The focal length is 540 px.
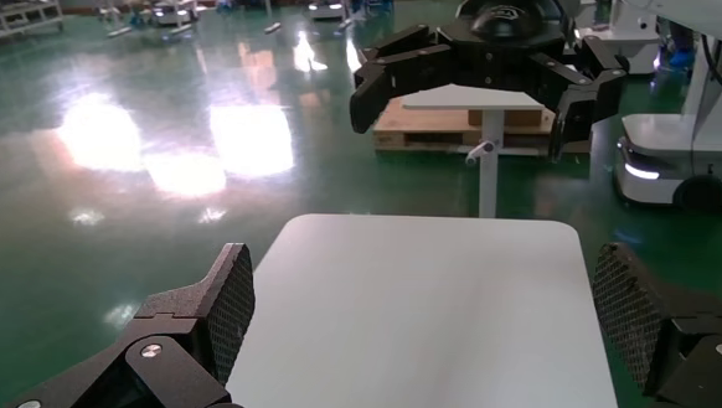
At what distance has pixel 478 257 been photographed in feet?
2.896

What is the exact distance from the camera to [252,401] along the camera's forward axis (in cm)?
64.4

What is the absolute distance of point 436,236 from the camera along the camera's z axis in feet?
3.067

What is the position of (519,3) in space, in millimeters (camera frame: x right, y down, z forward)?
(113, -144, 388)

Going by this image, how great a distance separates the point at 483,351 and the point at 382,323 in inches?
5.66

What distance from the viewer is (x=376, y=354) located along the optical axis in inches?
27.68

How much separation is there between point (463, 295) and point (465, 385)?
0.174 meters

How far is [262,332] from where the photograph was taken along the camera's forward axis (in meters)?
0.740

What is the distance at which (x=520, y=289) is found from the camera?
80.9cm

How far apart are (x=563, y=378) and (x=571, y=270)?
23.8cm

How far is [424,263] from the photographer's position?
0.871 meters

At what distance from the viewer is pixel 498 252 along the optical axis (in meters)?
0.896

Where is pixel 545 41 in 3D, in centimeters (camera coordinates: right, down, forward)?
(13.2, -11.6, 38.6)

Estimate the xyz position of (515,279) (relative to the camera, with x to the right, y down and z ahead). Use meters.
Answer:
(0.242, 0.119, 0.830)

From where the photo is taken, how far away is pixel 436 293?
0.806 metres
